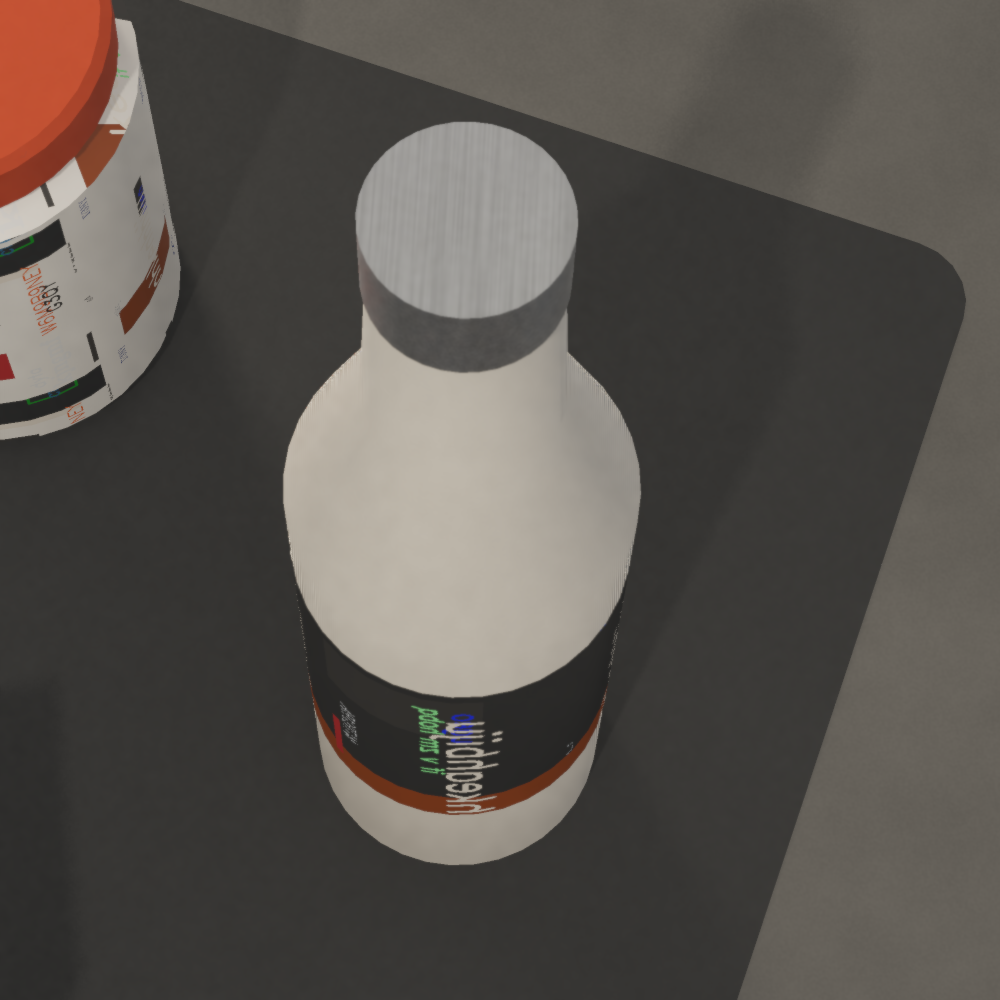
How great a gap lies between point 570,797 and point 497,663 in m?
0.122

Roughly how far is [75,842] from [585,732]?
0.119 metres

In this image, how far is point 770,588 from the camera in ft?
1.899

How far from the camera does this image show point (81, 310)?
1.780 feet

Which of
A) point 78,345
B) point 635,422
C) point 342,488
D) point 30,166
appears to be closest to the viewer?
point 342,488

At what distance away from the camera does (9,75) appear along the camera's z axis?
493 millimetres

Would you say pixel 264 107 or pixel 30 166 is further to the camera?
pixel 264 107

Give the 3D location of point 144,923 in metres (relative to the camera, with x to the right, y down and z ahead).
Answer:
(-0.075, 0.089, 0.548)

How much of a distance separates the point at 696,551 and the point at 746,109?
11.5 cm

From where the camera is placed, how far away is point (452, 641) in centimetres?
42.4

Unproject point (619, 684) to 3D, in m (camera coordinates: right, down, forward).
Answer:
(0.026, 0.040, 0.570)

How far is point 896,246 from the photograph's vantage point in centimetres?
61.2

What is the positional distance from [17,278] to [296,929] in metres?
0.147

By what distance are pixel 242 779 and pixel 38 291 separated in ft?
0.374

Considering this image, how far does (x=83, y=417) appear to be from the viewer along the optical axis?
0.584 metres

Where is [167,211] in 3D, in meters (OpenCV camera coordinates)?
(-0.073, -0.063, 0.571)

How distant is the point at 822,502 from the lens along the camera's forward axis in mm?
587

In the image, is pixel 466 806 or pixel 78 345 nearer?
pixel 466 806

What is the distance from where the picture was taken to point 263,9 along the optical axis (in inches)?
24.94

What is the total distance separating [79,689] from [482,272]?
0.247 m

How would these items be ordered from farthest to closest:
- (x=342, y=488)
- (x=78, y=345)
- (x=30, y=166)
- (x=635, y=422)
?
(x=635, y=422), (x=78, y=345), (x=30, y=166), (x=342, y=488)

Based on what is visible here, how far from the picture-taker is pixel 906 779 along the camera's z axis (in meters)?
0.563

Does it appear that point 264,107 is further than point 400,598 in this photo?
Yes
